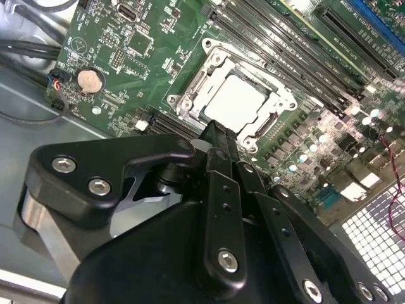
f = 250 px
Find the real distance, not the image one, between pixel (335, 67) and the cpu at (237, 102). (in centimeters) 8.9 centimeters
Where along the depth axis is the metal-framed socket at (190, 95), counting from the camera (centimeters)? 22.0 centimeters
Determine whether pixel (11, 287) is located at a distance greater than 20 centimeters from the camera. No
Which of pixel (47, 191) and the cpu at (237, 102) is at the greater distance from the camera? The cpu at (237, 102)
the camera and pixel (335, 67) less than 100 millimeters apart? No
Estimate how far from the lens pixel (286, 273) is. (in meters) 0.069 meters
